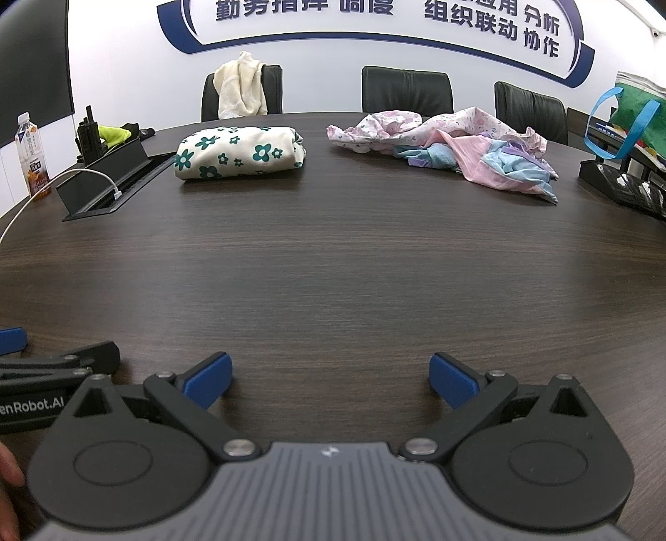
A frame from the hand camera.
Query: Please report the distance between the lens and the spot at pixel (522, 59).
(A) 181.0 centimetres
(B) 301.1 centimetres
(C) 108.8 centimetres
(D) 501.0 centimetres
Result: (A) 181.0 centimetres
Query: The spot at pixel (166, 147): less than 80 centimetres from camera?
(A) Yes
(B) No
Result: (A) Yes
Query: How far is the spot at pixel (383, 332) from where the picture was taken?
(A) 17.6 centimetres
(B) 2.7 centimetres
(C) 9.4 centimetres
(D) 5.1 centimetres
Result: (A) 17.6 centimetres
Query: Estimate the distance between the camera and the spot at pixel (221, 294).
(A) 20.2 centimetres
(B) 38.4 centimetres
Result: (A) 20.2 centimetres
